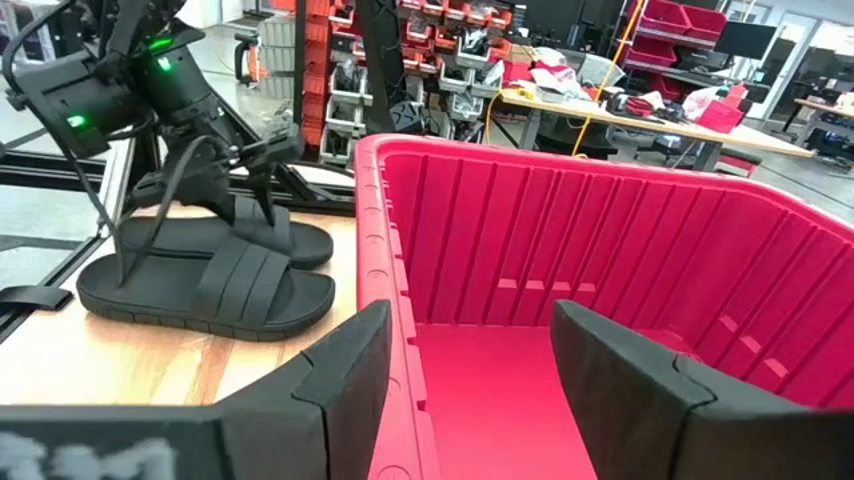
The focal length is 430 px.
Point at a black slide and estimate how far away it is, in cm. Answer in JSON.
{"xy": [232, 295], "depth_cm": 41.3}
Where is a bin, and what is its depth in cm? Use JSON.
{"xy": [502, 231], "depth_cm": 44.3}
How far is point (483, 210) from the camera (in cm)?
42.7
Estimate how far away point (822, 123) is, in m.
4.925
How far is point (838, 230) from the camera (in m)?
0.393
